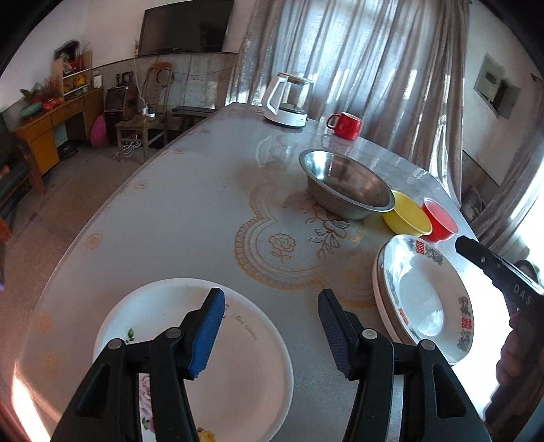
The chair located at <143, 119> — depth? 1.460 m
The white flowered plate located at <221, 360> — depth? 0.145 m
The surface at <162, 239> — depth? 0.216 m
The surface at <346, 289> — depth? 0.227 m
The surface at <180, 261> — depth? 0.203 m
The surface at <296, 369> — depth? 0.157 m
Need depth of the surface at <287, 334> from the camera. 0.178 m
